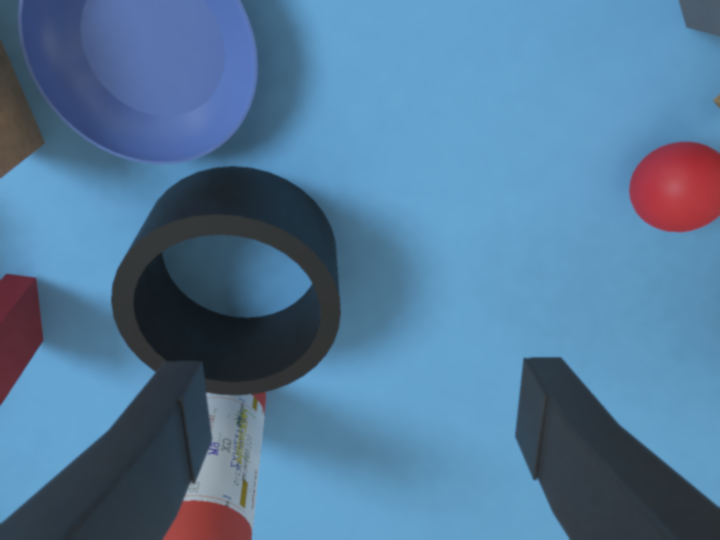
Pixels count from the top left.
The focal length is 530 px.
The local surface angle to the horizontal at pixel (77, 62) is 41°.
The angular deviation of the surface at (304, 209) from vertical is 0°.
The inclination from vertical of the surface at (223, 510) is 0°.
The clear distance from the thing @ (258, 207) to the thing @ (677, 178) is 0.136 metres.
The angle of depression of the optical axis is 57°.
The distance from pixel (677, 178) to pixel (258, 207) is 0.171 metres.
